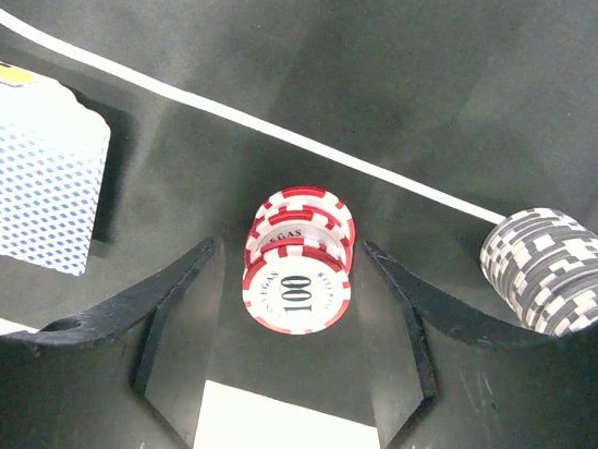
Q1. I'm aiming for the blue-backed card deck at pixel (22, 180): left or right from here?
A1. Confirmed: left.

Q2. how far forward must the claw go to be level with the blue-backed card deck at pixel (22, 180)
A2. 1.2 centimeters in the pointing direction.

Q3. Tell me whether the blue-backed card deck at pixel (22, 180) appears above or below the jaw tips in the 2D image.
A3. In the 2D image, the blue-backed card deck at pixel (22, 180) is above the jaw tips.

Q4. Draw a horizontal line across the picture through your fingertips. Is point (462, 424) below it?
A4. Yes.

